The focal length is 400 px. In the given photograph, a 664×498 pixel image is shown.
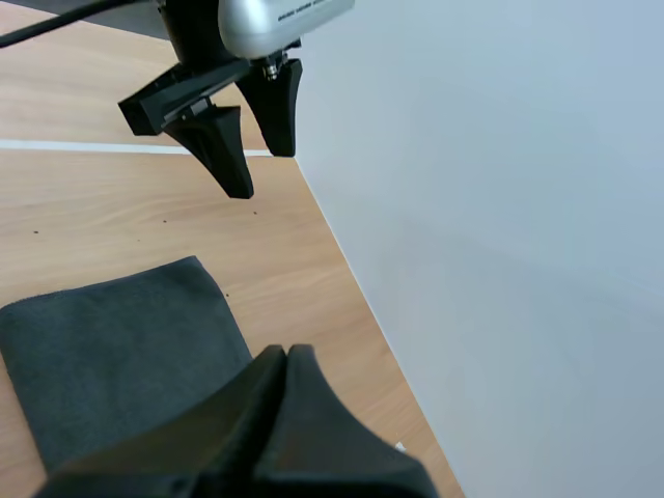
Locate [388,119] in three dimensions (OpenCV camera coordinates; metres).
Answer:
(0.065, -0.167, 0.504)

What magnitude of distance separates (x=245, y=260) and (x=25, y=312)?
0.22 m

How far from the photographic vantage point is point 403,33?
46.9cm

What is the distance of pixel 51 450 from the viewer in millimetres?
296

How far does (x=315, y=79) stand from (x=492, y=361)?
452 mm

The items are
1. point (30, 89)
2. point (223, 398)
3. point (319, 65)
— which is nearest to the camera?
point (223, 398)

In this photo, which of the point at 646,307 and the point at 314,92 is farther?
the point at 314,92

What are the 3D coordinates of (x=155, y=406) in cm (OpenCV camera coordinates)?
(-15.5, 13.1, 34.1)

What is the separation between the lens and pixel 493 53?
15.63 inches

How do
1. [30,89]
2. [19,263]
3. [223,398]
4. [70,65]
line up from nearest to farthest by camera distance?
[223,398] < [19,263] < [30,89] < [70,65]

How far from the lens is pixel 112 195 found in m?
0.43

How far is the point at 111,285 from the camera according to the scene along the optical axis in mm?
379

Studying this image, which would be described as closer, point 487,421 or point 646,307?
point 646,307

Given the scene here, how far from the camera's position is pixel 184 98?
228mm

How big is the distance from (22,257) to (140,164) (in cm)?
16.7

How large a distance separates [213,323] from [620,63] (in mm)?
431

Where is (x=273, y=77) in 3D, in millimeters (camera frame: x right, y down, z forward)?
(-43, -121, 275)

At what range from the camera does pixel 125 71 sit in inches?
20.81

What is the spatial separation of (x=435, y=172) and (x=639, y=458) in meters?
0.34

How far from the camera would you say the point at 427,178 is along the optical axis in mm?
474

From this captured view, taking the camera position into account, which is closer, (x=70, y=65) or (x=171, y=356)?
(x=171, y=356)

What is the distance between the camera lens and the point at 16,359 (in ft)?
1.02

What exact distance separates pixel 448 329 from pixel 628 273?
19.6cm
